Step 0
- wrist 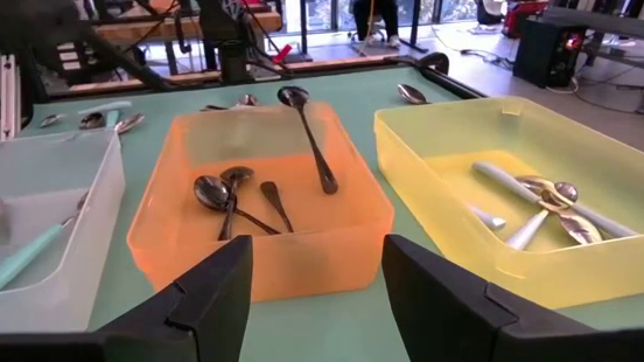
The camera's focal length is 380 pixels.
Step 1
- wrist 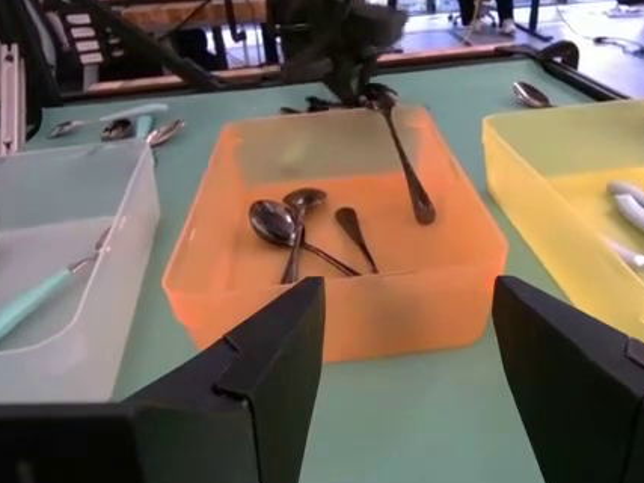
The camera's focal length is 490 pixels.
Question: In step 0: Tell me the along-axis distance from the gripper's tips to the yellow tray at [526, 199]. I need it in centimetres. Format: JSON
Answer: {"result_cm": 26.3}

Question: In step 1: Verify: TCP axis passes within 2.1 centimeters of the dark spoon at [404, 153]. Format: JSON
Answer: {"result": false}

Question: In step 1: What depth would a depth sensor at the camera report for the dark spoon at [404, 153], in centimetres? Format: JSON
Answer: {"result_cm": 44.5}

